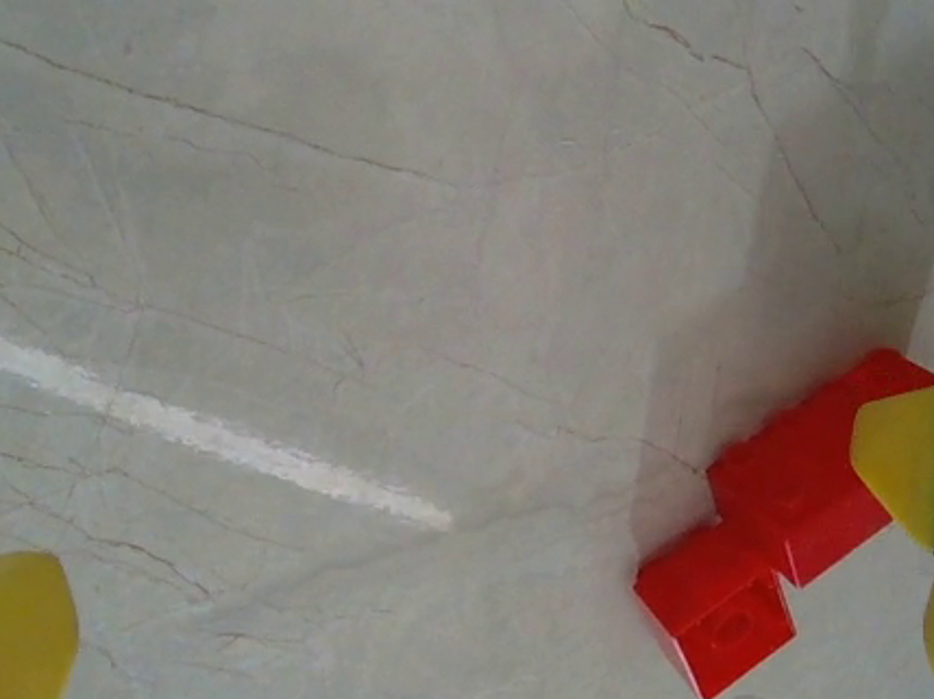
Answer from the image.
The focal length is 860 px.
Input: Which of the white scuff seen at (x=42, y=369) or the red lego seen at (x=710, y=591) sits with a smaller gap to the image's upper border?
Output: the white scuff
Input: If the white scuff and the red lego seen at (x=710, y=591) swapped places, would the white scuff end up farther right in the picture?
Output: yes
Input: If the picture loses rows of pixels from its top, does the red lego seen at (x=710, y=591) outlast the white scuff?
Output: yes
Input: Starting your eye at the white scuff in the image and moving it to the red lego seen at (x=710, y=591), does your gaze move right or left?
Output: right
